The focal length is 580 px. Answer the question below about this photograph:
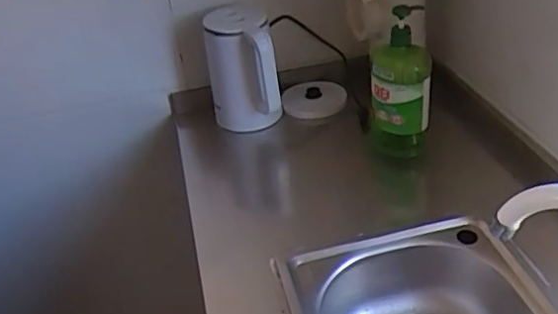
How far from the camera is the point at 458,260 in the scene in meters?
0.895

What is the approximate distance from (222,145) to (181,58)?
215 mm

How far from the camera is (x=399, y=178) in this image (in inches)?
44.09

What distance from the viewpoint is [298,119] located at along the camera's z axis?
1.266 meters

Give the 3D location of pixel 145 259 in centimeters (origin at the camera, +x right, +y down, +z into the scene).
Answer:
(-37.3, 28.6, 164.0)

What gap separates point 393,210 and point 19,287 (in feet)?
3.888

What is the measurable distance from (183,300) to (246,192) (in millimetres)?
464

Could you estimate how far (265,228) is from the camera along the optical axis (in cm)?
131.5

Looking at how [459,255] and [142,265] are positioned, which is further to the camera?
[142,265]

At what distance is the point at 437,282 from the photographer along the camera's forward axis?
92.0 cm

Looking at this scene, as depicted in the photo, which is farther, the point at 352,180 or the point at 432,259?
the point at 352,180

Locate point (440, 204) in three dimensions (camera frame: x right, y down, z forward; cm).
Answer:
(30.3, 8.9, 109.1)

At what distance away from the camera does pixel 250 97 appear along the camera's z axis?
3.781ft

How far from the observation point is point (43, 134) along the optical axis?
161.2cm

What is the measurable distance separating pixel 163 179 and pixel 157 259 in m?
0.248

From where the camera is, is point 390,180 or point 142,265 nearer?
point 390,180

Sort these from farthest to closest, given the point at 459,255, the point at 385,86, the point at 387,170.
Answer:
the point at 387,170
the point at 385,86
the point at 459,255

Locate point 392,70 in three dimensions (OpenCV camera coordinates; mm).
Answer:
(196, -149, 1004)

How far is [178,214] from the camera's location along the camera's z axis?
153.7 cm

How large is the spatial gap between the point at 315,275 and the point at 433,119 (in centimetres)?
37.2

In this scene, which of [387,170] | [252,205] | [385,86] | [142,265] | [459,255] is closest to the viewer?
[459,255]

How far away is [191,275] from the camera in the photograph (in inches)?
63.04

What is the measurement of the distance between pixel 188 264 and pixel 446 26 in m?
0.906
